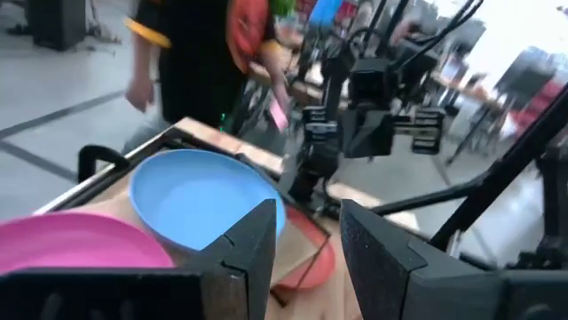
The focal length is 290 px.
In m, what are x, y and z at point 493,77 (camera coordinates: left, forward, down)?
(-2.982, 4.071, -1.208)

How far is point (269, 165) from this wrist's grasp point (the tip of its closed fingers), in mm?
706

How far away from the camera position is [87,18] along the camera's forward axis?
323.7 cm

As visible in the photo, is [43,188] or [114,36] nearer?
[43,188]

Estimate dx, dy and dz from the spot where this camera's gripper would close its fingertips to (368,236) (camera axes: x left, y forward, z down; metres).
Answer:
(-0.012, -0.032, 0.001)

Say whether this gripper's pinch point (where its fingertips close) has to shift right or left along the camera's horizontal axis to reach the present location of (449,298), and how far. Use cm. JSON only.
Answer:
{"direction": "right", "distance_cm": 1.7}

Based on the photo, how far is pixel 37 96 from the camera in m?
2.053

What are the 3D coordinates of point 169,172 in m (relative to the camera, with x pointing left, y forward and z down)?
(0.161, 0.394, 0.013)

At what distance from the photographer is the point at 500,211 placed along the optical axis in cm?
326.0

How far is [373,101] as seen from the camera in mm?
387

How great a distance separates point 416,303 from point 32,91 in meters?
2.819

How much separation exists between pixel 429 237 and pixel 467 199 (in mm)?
158

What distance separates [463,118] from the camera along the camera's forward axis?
3883 millimetres

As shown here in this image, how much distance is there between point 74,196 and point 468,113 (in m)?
4.452

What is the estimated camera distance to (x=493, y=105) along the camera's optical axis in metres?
3.634

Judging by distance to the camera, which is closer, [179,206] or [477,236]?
[179,206]

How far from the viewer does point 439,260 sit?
6.2 centimetres

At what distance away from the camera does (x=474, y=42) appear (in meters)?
4.195

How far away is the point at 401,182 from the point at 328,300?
2.606m

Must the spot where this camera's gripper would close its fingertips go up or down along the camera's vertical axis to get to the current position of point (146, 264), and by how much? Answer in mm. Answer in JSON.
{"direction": "down", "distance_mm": 80}

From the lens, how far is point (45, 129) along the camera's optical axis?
180.8cm

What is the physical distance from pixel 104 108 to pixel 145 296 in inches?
103.70

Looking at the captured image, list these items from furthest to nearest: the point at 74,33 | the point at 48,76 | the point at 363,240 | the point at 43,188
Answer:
the point at 74,33 → the point at 48,76 → the point at 43,188 → the point at 363,240

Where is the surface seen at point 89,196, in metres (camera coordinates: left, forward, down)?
(0.350, 0.506, 0.060)

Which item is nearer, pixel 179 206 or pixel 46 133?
pixel 179 206

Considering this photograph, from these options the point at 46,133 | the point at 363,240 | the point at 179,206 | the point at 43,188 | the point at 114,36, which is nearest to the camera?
the point at 363,240

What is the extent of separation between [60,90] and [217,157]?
8.152 ft
